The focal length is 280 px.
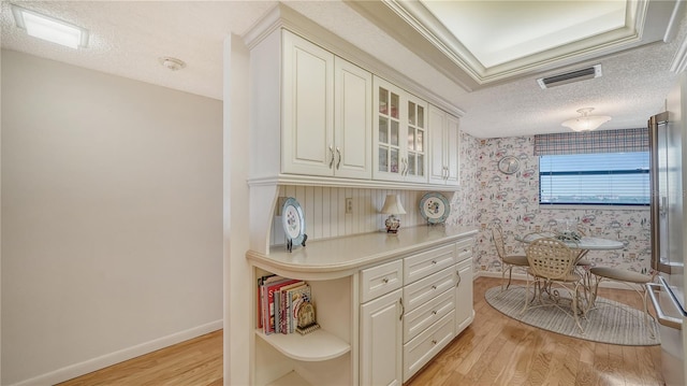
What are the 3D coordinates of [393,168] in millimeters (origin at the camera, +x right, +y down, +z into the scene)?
(402, -199, 2271)

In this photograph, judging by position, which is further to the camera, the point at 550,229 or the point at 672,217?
the point at 550,229

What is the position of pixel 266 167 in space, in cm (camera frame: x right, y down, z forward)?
(-44, -15, 163)

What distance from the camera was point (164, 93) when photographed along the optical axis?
2.45 m

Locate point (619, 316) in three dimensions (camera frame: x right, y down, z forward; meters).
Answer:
(3.00, 1.34, 3.06)

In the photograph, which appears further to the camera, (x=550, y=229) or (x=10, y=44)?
(x=550, y=229)

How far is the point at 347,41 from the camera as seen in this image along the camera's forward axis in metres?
1.79

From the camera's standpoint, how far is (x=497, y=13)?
190 cm

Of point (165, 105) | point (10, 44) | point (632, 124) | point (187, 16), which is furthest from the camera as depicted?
point (632, 124)

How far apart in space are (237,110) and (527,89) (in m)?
2.50

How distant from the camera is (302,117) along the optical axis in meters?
1.62

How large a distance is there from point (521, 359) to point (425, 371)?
852mm

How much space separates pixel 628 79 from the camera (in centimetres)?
229

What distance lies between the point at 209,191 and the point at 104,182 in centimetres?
78

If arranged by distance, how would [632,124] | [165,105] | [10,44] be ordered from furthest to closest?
[632,124] > [165,105] > [10,44]

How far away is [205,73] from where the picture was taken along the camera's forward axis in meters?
2.21

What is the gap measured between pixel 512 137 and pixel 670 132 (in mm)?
3148

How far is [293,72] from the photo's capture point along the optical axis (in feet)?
5.20

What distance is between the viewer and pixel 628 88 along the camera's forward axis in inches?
97.8

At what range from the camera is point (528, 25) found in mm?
2020

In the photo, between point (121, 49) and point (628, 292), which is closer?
point (121, 49)

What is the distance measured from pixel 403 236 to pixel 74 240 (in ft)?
8.20

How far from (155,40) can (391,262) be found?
78.5 inches
